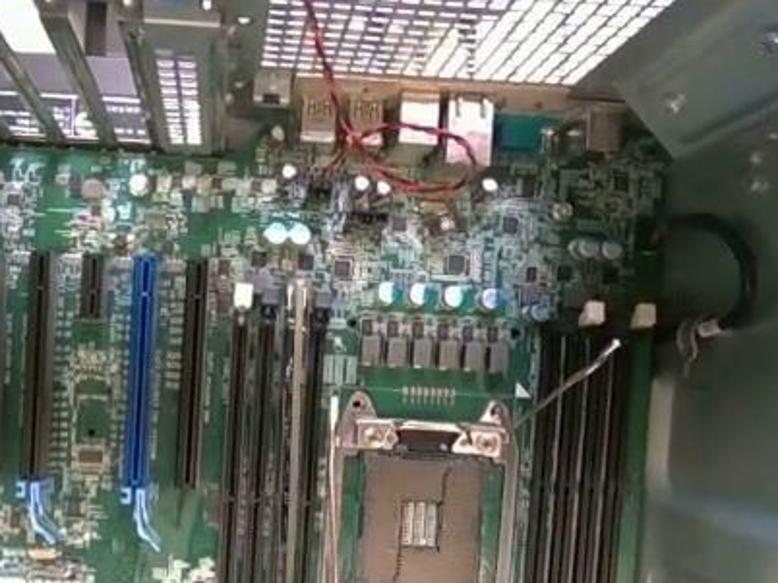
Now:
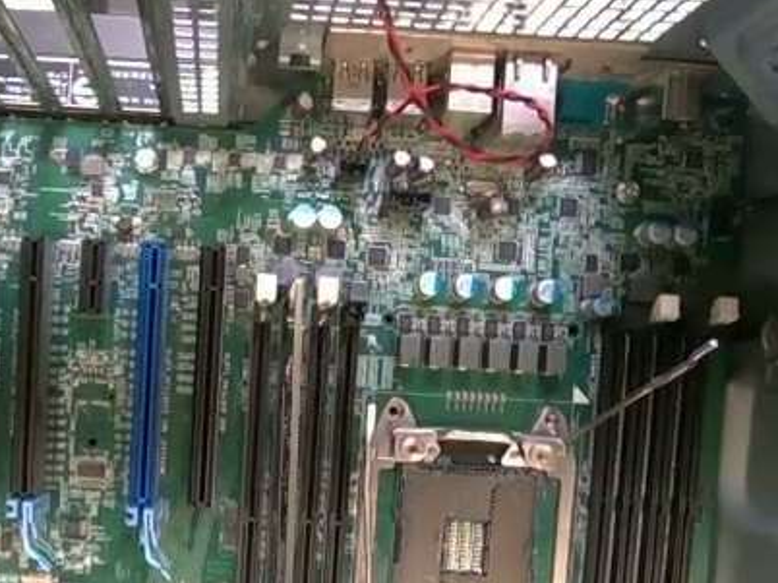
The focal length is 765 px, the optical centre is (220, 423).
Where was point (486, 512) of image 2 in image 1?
[439, 493]
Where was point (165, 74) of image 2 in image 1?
[154, 113]
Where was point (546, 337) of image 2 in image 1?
[491, 339]
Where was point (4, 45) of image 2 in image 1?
[13, 85]
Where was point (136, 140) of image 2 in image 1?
[130, 167]
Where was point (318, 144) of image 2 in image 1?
[289, 171]
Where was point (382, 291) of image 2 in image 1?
[346, 298]
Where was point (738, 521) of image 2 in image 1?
[661, 501]
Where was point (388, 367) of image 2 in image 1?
[351, 365]
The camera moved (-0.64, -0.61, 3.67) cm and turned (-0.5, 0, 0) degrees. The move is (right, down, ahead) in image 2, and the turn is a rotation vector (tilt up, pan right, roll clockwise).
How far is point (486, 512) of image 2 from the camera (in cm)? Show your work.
Same point in image 1: (439, 493)
Lens distortion: small
Corrected for the turn = (439, 493) rotated by (0.5, 0, 0) degrees = (439, 486)
Parallax in x = 439 - 486 = -47 px
Pixels from centre = 439 - 220 = 219 px
Depth = (focal length * move right - pixels from centre * move ahead) / parallax = (765 * (-0.64) - 219 * 3.67) / (-47) = (-489.6 - 803.73) / (-47) = -1293.33 / (-47) = 27.5 cm
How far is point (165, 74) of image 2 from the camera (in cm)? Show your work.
Same point in image 1: (154, 113)
Lens distortion: small
Corrected for the turn = (154, 113) rotated by (0.5, 0, 0) degrees = (154, 105)
Parallax in y = 105 - 74 = 31 px
Pixels from centre = 105 - 423 = -318 px
Depth = (focal length * move down - pixels from centre * move ahead) / parallax = (765 * (-0.61) - (-318) * 3.67) / 31 = (-466.65 - (-1167.06)) / 31 = 700.41 / 31 = 22.6 cm
